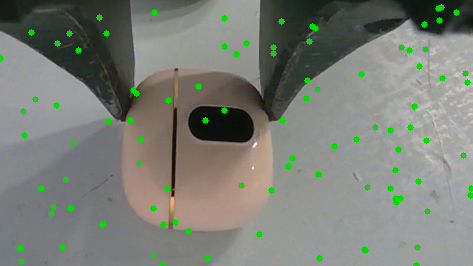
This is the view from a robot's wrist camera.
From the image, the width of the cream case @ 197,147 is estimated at 0.045 m.
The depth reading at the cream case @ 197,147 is 0.124 m.
